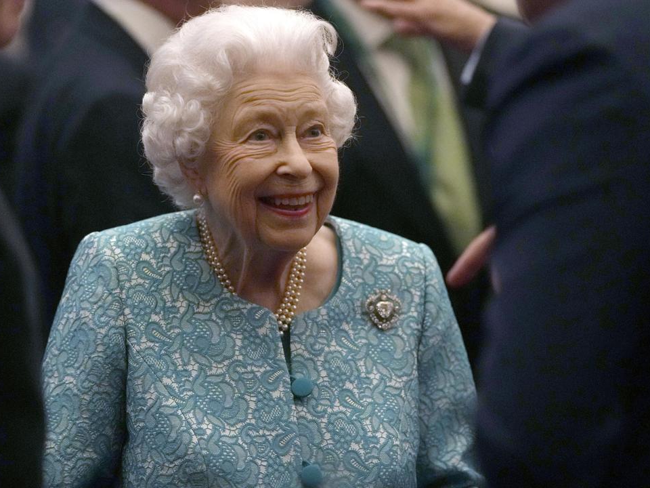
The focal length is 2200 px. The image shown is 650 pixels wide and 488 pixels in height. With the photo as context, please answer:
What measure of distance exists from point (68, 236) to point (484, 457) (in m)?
2.95

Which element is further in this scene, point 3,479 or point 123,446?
point 123,446

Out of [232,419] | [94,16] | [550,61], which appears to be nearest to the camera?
[550,61]

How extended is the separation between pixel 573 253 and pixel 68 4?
433cm

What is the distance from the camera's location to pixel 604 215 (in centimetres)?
285

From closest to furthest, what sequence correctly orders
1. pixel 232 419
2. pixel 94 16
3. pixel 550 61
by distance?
pixel 550 61
pixel 232 419
pixel 94 16

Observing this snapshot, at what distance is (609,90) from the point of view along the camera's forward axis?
2.84m

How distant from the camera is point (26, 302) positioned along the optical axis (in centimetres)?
306

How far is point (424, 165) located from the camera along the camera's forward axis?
6.77m

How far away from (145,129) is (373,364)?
0.81 meters

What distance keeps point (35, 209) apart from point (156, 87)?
0.79m

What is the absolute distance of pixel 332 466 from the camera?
194 inches

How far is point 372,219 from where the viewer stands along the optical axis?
6.52 metres

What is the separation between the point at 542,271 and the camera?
2907 millimetres

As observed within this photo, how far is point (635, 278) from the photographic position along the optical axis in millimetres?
2871

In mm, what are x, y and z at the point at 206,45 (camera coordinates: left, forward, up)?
(269, 5007, 451)

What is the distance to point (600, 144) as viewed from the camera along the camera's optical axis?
284cm

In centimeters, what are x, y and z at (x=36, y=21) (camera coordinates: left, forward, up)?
(91, 692, 70)

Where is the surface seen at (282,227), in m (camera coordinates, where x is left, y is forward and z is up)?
(0.10, 4.96, 0.04)

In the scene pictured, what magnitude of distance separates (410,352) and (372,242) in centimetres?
39

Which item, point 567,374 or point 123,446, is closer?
point 567,374

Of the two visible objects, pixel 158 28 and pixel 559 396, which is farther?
pixel 158 28

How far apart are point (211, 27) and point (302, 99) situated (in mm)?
276
